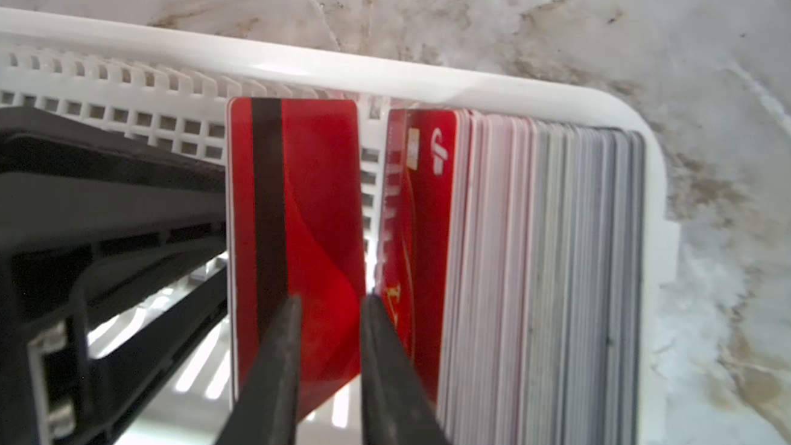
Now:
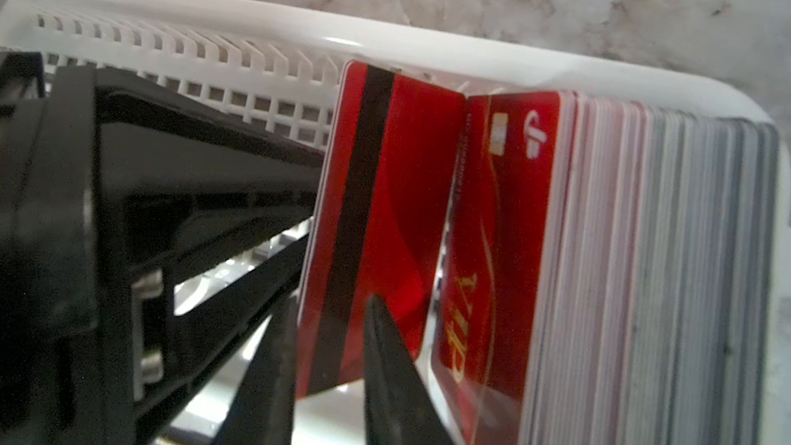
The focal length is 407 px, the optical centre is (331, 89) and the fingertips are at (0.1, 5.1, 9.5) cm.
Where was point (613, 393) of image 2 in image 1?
[514, 391]
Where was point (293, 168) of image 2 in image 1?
[212, 198]
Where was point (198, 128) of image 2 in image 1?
[110, 166]
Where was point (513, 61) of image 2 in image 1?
[418, 80]
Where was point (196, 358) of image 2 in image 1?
[115, 402]
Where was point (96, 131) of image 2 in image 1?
out of view
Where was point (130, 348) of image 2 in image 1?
[31, 405]
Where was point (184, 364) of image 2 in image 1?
[101, 410]
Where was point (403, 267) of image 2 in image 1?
[332, 284]
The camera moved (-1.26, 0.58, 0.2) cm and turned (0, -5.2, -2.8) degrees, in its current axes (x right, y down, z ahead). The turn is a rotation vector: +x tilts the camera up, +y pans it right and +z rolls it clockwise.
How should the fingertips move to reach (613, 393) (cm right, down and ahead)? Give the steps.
In image 1: (514, 391)
Lens distortion: small
With the camera's turn undone = (514, 391) rotated by (0, 5.2, 2.8) degrees = (544, 415)
Shift in x = 544 - 613 = -69 px
Pixels from centre = 544 - 331 = 213 px
Depth = (focal length × move right - pixels from centre × move ahead) / shift = (407 × (-1.26) - 213 × 0.2) / (-69) = (-512.82 - 42.6) / (-69) = -555.42 / (-69) = 8.0 cm
Right of the camera ≈ 5.6 cm
Down from the camera ≈ 5.6 cm
From the fingertips = (right, down, depth) - fingertips = (5.6, 5.6, 8.0) - (0.1, 5.1, 9.5) = (5.5, 0.5, -1.5) cm
Between the fingers? no
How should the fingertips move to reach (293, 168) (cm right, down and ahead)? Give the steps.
In image 1: (212, 198)
Lens distortion: small
With the camera's turn undone = (212, 198) rotated by (0, 5.2, 2.8) degrees = (246, 191)
Shift in x = 246 - 293 = -47 px
Pixels from centre = 246 - 331 = -85 px
Depth = (focal length × move right - pixels from centre × move ahead) / shift = (407 × (-1.26) - (-85) × 0.2) / (-47) = (-512.82 - (-17)) / (-47) = -495.82 / (-47) = 10.5 cm
Right of the camera ≈ -1.0 cm
Down from the camera ≈ 1.9 cm
From the fingertips = (right, down, depth) - fingertips = (-1.0, 1.9, 10.5) - (0.1, 5.1, 9.5) = (-1.1, -3.2, 1.0) cm
Between the fingers? no
